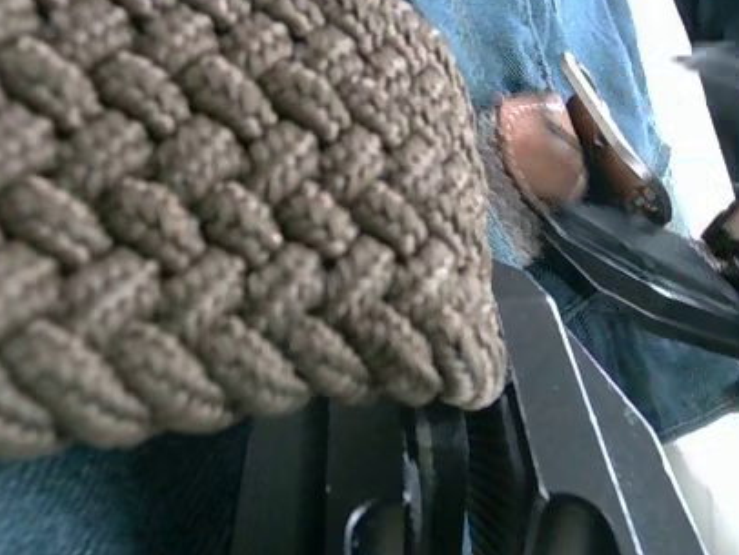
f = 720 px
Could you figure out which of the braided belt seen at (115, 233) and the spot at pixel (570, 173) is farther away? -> The spot at pixel (570, 173) is further away.
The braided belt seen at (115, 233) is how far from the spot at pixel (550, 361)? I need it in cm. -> I get 4.2 centimeters.
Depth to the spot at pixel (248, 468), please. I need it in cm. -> 6.4 centimeters, roughly.
